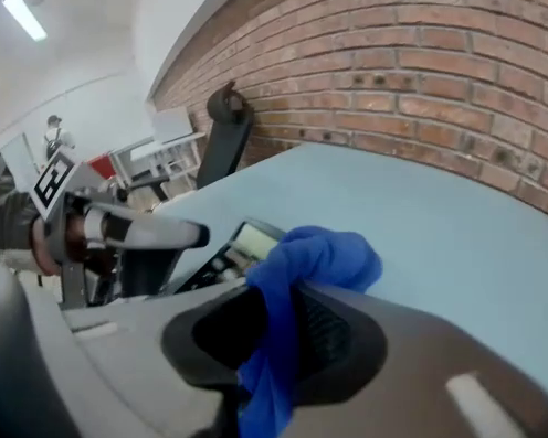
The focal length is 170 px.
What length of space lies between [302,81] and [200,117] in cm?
105.4

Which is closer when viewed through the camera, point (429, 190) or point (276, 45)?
point (429, 190)

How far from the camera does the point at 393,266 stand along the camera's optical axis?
0.174 metres

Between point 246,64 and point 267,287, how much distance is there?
86.2cm

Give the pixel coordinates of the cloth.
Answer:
(304, 259)

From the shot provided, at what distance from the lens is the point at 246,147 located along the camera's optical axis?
889mm

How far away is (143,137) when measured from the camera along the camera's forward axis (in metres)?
2.436

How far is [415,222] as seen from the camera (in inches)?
8.42

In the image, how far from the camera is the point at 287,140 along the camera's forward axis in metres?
0.648

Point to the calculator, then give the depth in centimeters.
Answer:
(243, 242), 18.5 centimeters

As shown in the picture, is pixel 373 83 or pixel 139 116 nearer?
pixel 373 83

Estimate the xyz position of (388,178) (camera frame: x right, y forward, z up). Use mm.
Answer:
(254, 317, 85)

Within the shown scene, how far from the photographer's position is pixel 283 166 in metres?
0.423

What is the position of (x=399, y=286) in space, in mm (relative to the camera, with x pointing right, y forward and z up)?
(137, 155, -79)

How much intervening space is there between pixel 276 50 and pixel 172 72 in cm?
148.0

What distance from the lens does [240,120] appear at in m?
0.557

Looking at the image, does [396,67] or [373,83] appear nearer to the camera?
[396,67]

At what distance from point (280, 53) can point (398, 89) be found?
1.413 ft

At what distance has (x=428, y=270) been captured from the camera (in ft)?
0.512
